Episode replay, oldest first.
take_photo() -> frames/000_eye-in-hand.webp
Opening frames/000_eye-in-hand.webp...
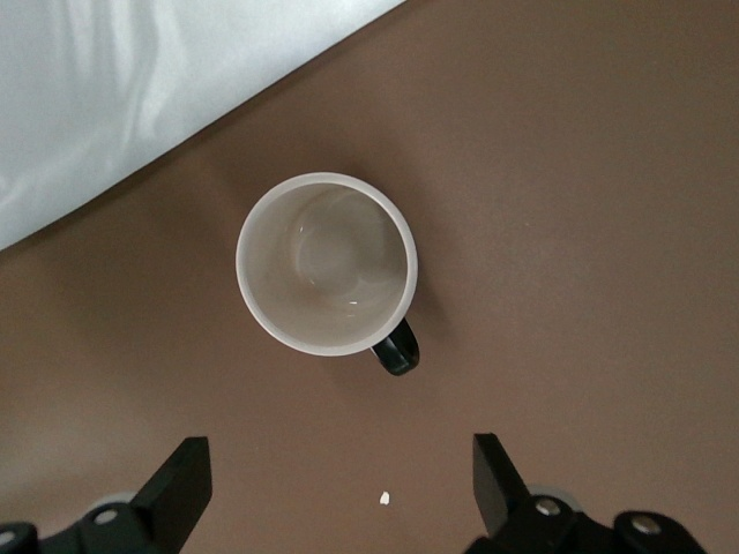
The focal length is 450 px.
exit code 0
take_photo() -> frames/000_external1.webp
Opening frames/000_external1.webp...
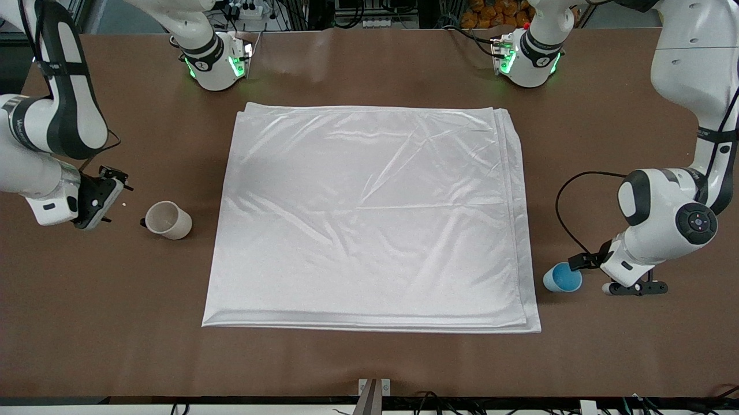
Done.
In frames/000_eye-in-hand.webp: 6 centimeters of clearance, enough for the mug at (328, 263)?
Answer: No
